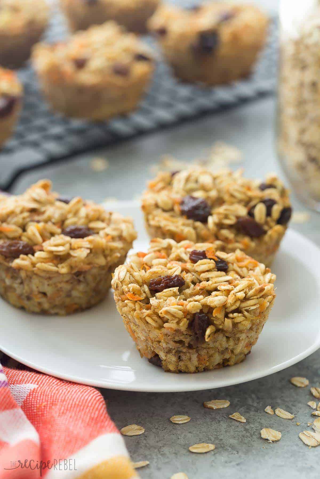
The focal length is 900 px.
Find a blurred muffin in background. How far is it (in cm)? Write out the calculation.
Pixel: (94, 72)
Edges: (40, 79), (153, 65)
Size in the image = sqrt((153 - 40)^2 + (79 - 65)^2) = 114 px
True size: about 7.4 cm
Distance = focal length * true size / size in the image = 900 * 7.4 / 114 = 58.4 cm
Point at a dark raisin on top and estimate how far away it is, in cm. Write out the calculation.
Pixel: (203, 256)
Edges: (190, 253), (227, 267)
Size in the image = sqrt((227 - 190)^2 + (267 - 253)^2) = 40 px
True size: about 1.7 cm
Distance = focal length * true size / size in the image = 900 * 1.7 / 40 = 38.2 cm
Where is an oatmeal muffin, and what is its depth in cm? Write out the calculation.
Pixel: (192, 304)
Edges: (114, 295), (268, 313)
Size in the image = sqrt((268 - 114)^2 + (313 - 295)^2) = 155 px
True size: about 6.3 cm
Distance = focal length * true size / size in the image = 900 * 6.3 / 155 = 36.6 cm
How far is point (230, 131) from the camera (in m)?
0.645
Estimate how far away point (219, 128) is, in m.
0.650
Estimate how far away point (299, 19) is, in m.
0.486
